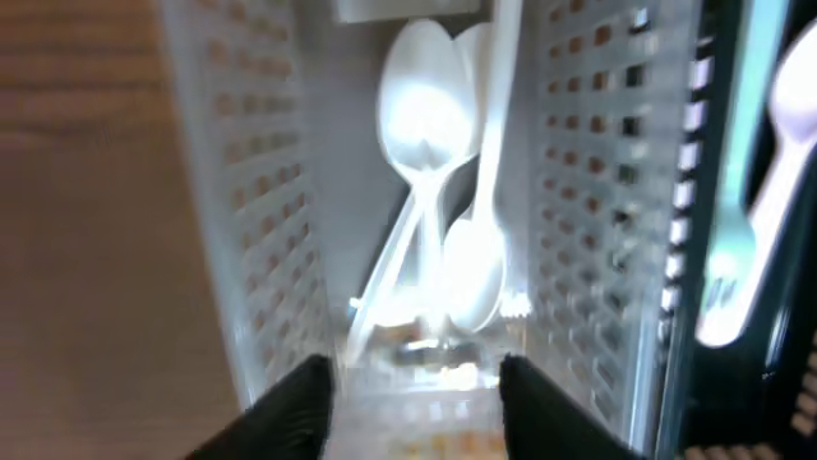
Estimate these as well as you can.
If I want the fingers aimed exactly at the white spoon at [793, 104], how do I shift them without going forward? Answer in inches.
6.4 to the right; 1.7 up
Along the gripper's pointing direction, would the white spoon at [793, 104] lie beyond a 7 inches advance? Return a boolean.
False
